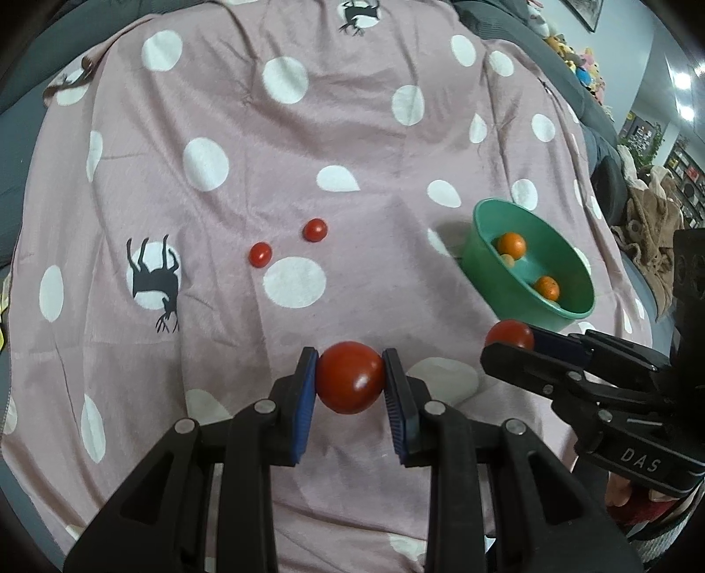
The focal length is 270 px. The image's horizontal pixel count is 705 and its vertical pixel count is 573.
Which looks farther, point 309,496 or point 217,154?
point 217,154

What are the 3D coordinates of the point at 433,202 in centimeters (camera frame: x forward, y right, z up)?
(43.8, 14.0, 14.7)

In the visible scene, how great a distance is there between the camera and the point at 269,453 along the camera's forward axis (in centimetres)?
6.5

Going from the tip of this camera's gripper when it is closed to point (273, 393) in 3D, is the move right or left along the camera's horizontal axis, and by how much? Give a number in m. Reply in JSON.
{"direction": "left", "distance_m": 0.028}

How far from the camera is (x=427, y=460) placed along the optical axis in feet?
0.21

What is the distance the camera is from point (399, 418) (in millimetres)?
75

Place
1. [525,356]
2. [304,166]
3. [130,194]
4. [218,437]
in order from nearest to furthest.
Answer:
1. [218,437]
2. [525,356]
3. [130,194]
4. [304,166]

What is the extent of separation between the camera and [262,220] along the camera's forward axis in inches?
12.41

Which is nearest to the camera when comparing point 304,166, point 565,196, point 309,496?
point 309,496

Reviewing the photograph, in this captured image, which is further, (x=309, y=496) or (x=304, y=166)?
(x=304, y=166)

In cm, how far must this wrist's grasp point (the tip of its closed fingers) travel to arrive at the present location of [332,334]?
12.5

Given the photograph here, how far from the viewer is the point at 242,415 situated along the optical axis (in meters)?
0.07

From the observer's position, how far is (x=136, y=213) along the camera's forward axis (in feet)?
0.71

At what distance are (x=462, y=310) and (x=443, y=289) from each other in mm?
34

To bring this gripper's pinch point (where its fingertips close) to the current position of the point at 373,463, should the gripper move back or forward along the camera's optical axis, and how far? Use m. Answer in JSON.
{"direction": "forward", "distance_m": 0.025}

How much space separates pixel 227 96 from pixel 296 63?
0.331 feet

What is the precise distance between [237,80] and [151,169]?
0.16 meters

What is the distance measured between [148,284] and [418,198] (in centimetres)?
41.2

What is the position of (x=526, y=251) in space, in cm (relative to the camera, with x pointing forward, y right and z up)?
(36.8, 27.9, 5.9)

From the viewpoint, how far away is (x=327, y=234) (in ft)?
1.11

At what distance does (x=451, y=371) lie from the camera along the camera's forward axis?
8.51 inches

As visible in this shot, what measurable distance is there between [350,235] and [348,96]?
8.20 inches

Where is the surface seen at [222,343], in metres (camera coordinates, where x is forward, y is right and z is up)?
(0.217, -0.116, -0.049)

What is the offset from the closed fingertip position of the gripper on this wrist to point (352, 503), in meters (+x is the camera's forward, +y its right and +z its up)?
(0.019, 0.000, -0.120)

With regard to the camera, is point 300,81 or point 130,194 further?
point 300,81

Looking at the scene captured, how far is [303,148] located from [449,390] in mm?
354

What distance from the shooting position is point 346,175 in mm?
393
